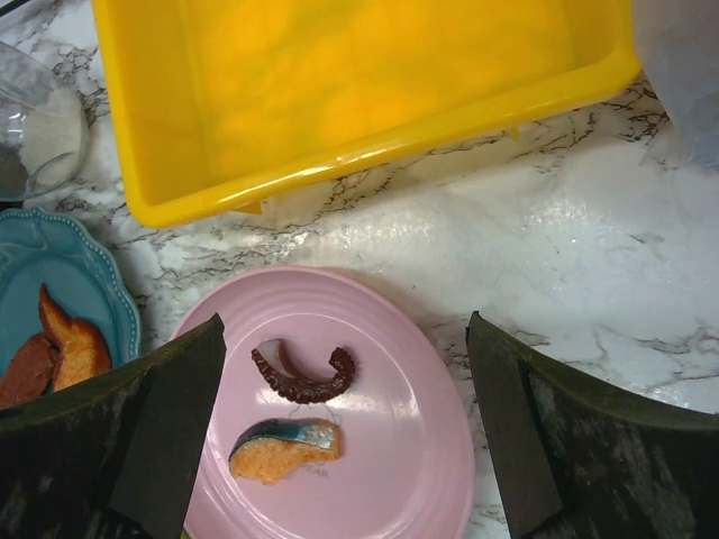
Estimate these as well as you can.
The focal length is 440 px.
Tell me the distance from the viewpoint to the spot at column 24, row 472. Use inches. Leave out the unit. 2.4
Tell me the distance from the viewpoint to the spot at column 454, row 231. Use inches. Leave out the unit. 9.4
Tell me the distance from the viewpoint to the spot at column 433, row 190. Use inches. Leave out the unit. 9.5
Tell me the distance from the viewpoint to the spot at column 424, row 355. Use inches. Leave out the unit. 9.5
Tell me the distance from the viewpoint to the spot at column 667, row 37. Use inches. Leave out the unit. 5.6
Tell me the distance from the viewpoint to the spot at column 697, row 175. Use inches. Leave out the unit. 7.9
